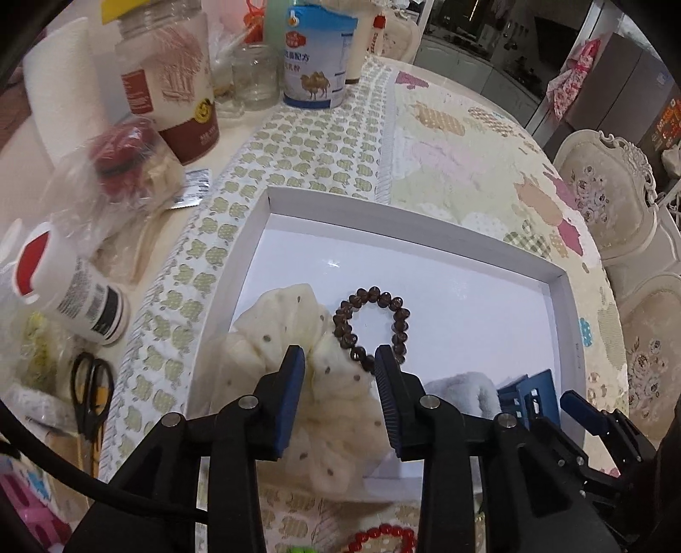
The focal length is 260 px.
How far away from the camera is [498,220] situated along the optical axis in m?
0.28

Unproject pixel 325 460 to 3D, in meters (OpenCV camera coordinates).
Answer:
(-0.008, 0.090, 0.114)

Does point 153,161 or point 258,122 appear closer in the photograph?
point 153,161

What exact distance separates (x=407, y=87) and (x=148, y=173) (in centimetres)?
53.7

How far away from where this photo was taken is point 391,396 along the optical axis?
0.279 ft

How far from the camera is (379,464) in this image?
14.8 centimetres

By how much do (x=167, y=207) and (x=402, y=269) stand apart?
0.23m

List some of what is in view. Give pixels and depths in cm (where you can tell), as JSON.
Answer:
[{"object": "white tray", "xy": [425, 244], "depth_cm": 23.3}, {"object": "camel-print tin", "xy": [315, 59]}, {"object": "dark brown bead bracelet", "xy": [398, 317]}, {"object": "cream dotted scrunchie", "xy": [280, 327], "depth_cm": 14.0}]

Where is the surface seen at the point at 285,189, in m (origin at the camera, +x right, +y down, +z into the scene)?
(-0.046, -0.079, 0.202)

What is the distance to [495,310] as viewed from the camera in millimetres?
216

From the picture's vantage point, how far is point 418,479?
143mm

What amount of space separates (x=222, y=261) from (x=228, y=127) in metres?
0.23

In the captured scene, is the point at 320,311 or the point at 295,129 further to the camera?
the point at 295,129

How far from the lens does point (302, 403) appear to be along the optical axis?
13.6 centimetres

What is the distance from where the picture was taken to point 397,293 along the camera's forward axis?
20.8 centimetres

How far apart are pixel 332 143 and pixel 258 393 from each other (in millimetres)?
295

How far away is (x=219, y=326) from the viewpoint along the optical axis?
6.28 inches

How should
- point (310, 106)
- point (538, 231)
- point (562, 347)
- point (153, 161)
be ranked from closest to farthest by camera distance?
1. point (153, 161)
2. point (562, 347)
3. point (538, 231)
4. point (310, 106)
